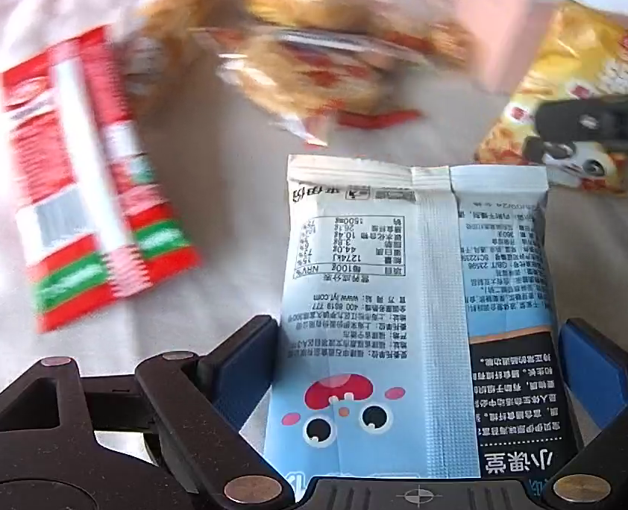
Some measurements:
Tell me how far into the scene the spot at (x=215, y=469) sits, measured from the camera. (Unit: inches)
2.8

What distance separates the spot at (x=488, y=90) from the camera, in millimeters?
319

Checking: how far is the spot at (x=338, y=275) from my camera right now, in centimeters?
15.0

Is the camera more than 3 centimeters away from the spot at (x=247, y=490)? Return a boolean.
True

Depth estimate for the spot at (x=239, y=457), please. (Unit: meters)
0.073

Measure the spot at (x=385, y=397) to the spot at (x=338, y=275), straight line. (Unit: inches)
1.4

